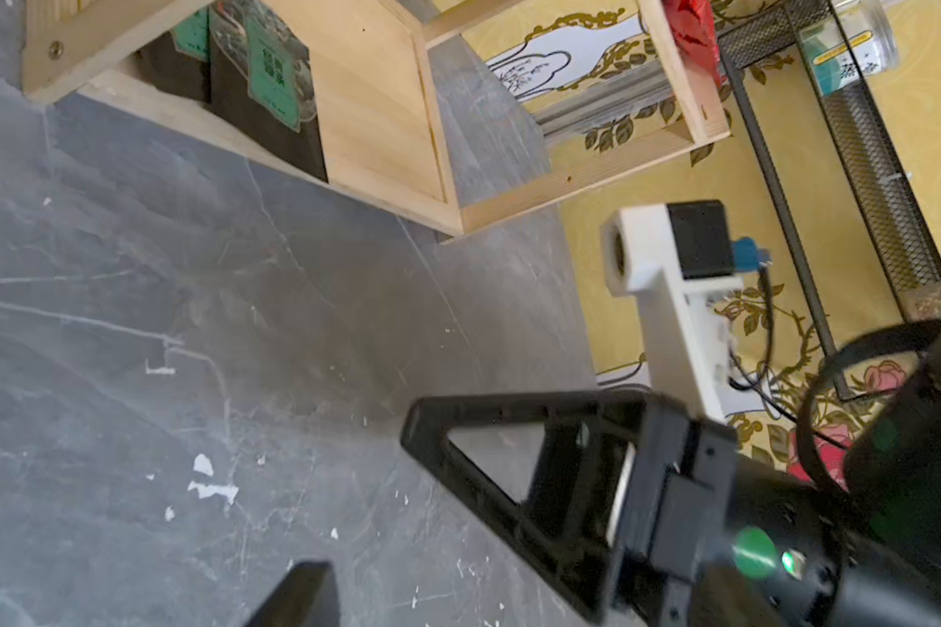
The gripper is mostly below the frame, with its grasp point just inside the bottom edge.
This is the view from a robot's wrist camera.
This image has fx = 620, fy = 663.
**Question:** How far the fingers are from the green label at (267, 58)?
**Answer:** The fingertips are 287 mm from the green label at (267, 58).

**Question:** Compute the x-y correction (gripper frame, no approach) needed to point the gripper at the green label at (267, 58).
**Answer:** In the gripper's frame, pointing the fingers straight at the green label at (267, 58) calls for a shift of 119 mm to the left and 25 mm up.

